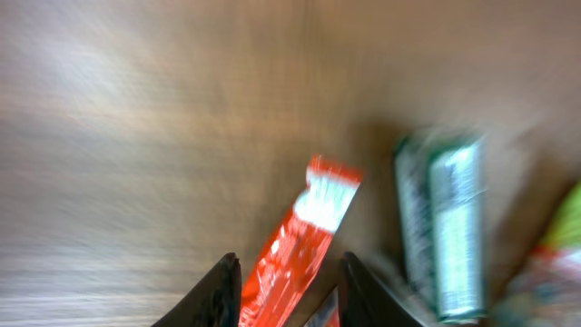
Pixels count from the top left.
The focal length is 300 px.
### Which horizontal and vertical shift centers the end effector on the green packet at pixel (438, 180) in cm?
Right: 6.9 cm, up: 0.6 cm.

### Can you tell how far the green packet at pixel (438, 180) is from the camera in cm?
13.5 cm.

